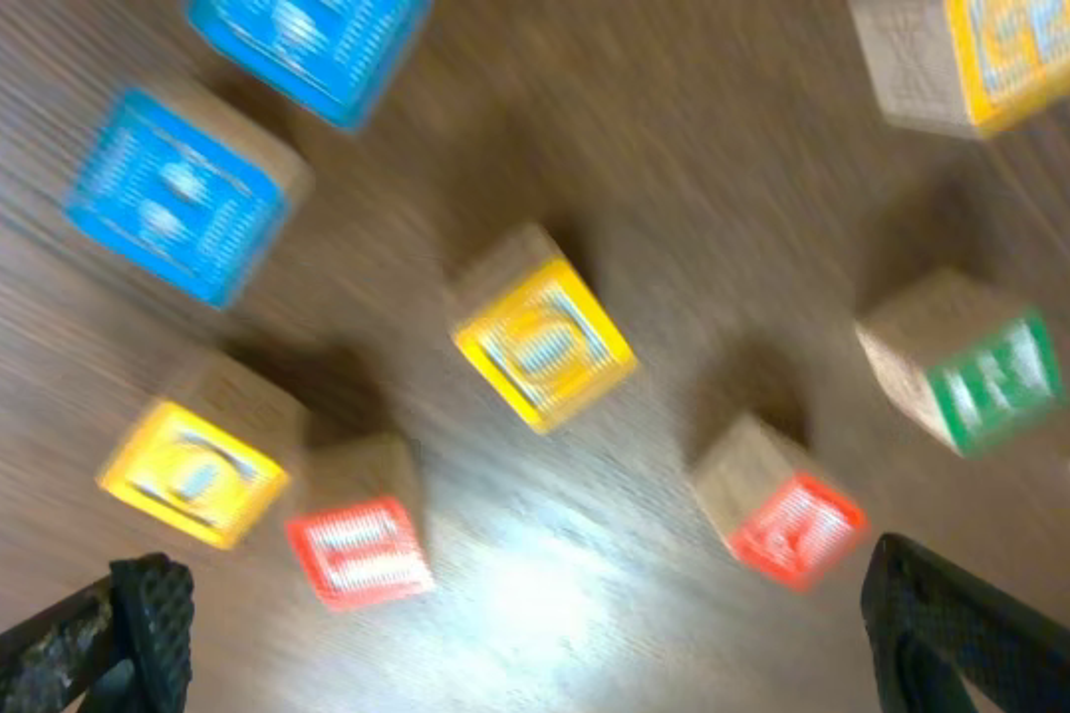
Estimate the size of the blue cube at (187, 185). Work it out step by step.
Actual size ~ 3.8 cm
Edges: (136, 262), (237, 112)
Size in pixels = sqrt((237 - 136)**2 + (262 - 112)**2) = 181 px
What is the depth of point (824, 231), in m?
0.173
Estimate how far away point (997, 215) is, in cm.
17.7
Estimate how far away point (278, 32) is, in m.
0.112
